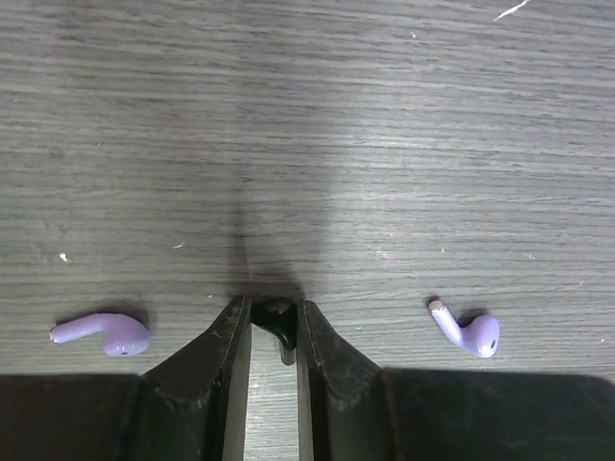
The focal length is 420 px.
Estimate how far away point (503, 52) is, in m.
0.119
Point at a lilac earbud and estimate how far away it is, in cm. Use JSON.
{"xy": [479, 338], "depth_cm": 15.7}
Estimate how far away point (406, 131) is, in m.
0.127
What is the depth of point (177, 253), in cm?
13.8
